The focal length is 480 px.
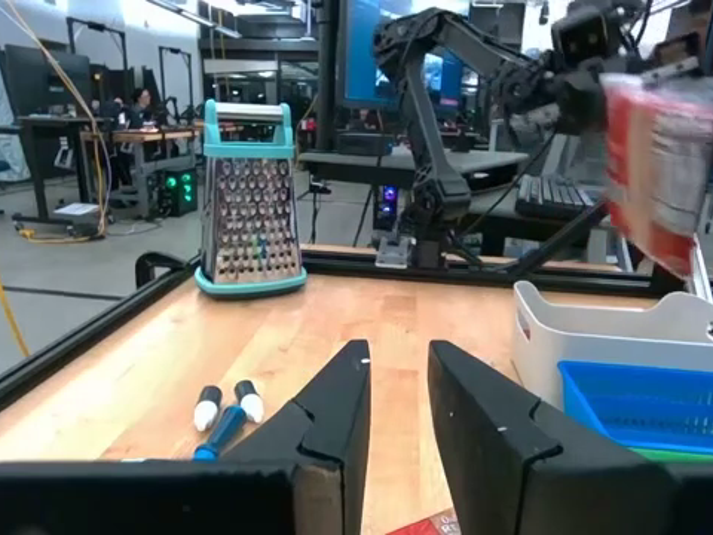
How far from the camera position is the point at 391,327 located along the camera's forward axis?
0.598 m

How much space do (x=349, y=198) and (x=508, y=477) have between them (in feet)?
4.263

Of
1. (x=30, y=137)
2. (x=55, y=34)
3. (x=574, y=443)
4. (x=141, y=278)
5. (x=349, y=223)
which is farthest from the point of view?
(x=55, y=34)

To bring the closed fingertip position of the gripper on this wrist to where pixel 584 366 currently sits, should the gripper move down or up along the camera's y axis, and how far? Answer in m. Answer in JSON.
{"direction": "down", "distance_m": 0.060}

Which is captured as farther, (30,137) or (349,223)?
(30,137)

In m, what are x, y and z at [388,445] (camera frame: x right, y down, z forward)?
(0.025, 0.141, 0.381)

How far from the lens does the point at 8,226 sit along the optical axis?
4.142m

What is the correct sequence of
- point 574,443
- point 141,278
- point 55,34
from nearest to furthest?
point 574,443 → point 141,278 → point 55,34

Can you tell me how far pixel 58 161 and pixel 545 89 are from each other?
196.54 inches

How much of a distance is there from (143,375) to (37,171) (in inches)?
167.75

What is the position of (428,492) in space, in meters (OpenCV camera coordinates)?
(0.050, 0.157, 0.333)

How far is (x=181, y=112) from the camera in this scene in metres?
4.923

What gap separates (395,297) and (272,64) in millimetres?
4468

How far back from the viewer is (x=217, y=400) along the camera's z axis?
0.411 meters

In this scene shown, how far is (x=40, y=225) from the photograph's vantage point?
4156mm

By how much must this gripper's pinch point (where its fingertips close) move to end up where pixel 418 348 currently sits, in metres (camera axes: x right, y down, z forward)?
(0.061, 0.072, 0.438)

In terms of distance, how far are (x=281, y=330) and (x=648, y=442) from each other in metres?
0.383

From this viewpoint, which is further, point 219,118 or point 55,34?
point 55,34

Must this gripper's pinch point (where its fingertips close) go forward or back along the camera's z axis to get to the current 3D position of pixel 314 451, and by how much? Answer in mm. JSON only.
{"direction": "back", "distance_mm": 49}

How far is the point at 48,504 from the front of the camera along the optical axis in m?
0.036

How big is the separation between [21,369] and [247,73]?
4.691m

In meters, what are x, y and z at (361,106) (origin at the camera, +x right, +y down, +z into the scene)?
(0.012, -0.381, 1.142)

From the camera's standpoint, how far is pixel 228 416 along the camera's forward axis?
0.384 metres

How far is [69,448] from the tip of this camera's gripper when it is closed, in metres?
0.360

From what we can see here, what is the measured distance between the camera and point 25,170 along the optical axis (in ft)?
15.023

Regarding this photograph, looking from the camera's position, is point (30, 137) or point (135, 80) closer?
point (30, 137)

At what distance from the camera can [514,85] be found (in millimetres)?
563
